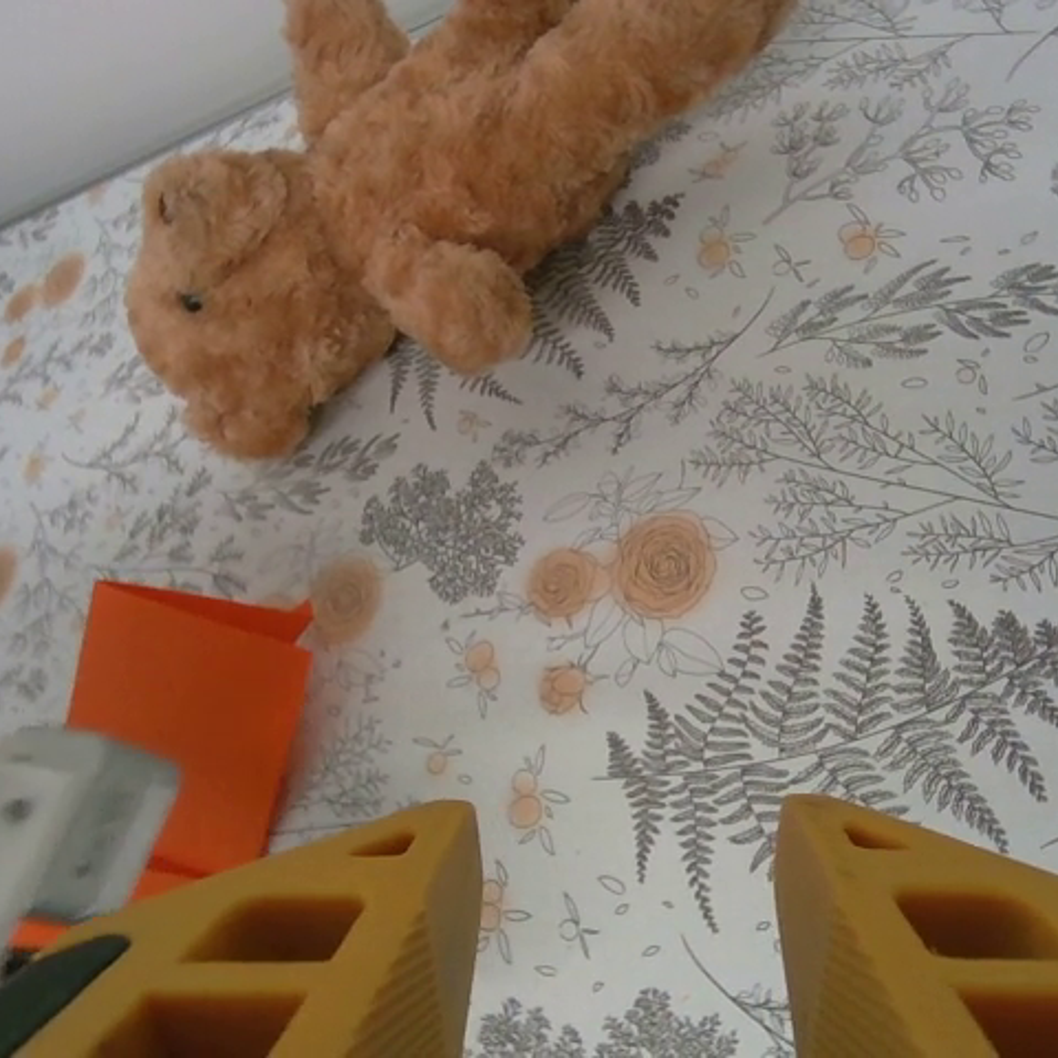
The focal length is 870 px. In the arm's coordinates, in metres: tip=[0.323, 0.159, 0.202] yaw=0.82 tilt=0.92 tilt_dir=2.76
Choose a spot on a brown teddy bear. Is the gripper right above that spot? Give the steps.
Brown teddy bear: pixel (413, 188)
Going straight down, the gripper lands at: (908, 860)
Offset right in the picture ≈ -0.138 m
Offset up in the picture ≈ 0.238 m
Picture right, in the arm's axes = (cos(yaw), sin(yaw)) = (cos(0.82), sin(0.82)) = (0.682, 0.731)
Picture up, in the arm's axes = (-sin(yaw), cos(yaw)) = (-0.731, 0.682)
Move = offset right × picture right + offset up × picture up = -0.138 × (0.682, 0.731) + 0.238 × (-0.731, 0.682) = (-0.268, 0.061) m
Target = tip + move = (0.323, 0.159) + (-0.268, 0.061) = (0.055, 0.220) m
Distance to move = √((-0.268)² + 0.061²) = 0.275 m
Lined up (within 0.02 m)? 0.275 ≥ 0.02, so no
